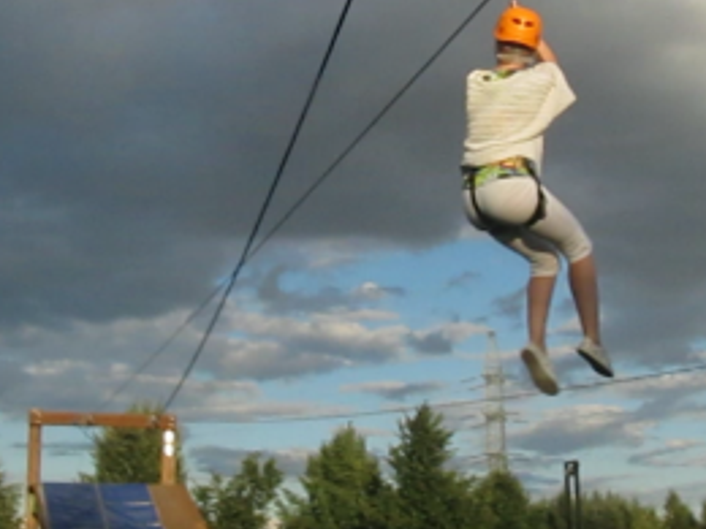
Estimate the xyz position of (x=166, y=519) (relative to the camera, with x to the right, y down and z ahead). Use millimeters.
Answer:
(-3691, 5078, 27451)

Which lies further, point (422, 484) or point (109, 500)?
point (422, 484)

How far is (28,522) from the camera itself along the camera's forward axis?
101 ft

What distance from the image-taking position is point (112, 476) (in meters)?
43.5

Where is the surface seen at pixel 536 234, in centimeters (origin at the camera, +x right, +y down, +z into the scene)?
(119, -19, 875)

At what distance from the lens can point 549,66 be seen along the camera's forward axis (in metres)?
8.43

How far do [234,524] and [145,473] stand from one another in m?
4.03

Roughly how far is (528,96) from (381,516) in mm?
36228

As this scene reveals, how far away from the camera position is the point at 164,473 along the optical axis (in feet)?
99.3

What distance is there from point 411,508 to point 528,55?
36.1 m

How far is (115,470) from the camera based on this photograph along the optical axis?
43409 mm

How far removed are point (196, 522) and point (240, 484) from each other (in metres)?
18.3

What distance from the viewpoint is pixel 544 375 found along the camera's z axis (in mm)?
8863

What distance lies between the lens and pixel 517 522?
43.6m

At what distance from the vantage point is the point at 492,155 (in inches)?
331

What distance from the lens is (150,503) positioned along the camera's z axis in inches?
1095

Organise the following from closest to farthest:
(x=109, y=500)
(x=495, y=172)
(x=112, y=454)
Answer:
(x=495, y=172) < (x=109, y=500) < (x=112, y=454)

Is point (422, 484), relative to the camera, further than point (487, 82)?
Yes

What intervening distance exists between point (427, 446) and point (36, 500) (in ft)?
60.9

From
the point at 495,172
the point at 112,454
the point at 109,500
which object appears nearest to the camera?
the point at 495,172

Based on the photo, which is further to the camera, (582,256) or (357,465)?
(357,465)

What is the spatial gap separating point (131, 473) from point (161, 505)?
15.6m

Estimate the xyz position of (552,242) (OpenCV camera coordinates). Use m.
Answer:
(1.30, -0.14, 8.80)
